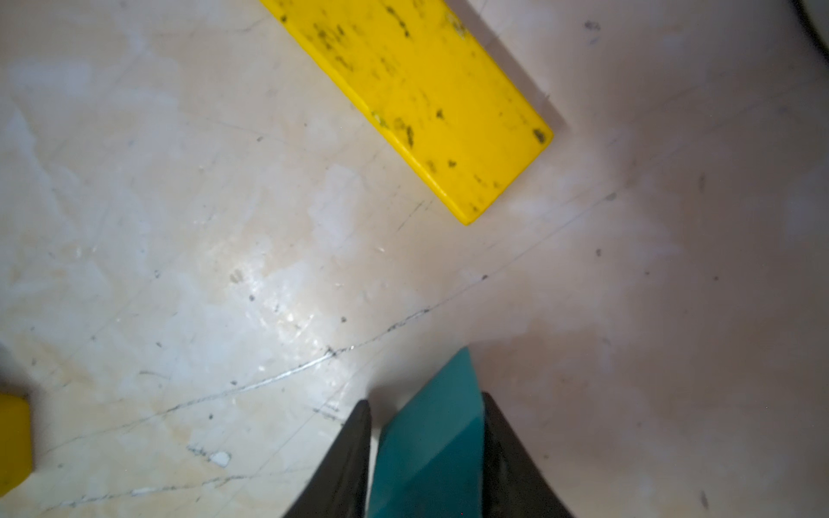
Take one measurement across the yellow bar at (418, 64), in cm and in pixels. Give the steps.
Actual size: about 3.1 cm
Opposite edges: (364, 114), (462, 25)
Apparent size = sqrt((462 - 364)^2 + (114 - 25)^2) = 132 px
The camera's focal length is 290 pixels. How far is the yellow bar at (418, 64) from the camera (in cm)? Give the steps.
Depth = focal length * actual size / apparent size = 290 * 3.1 / 132 = 6.8 cm
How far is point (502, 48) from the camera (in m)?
0.083
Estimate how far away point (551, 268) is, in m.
0.092
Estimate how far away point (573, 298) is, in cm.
9.3
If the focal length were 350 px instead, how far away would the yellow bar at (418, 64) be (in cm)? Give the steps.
Depth = focal length * actual size / apparent size = 350 * 3.1 / 132 = 8.2 cm
